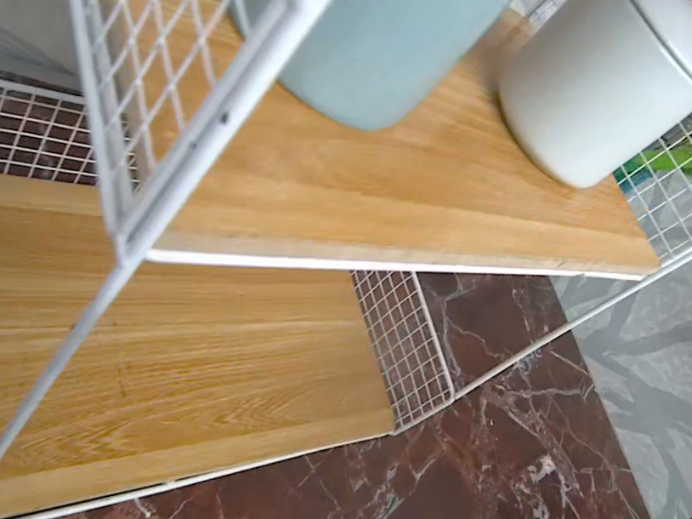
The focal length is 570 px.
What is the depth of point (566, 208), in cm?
28.6
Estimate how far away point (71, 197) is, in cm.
37.5
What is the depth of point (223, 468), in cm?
36.2
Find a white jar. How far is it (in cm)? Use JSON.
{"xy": [616, 69], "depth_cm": 24.7}
